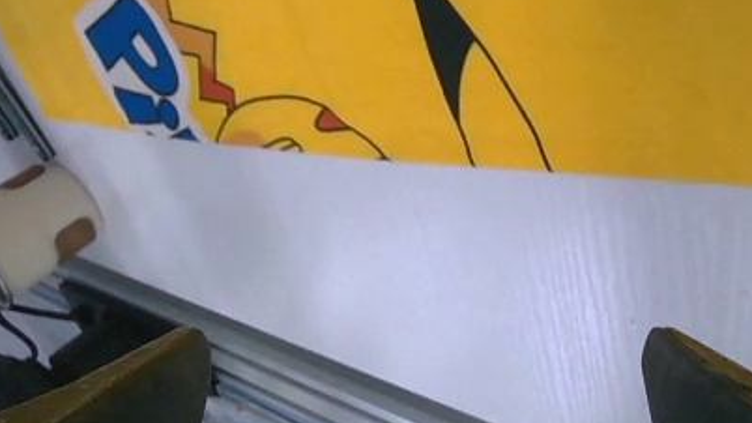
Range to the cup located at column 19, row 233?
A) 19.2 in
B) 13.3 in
A

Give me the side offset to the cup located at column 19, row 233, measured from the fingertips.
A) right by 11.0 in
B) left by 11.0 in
B

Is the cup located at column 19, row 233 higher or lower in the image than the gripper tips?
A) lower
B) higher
B

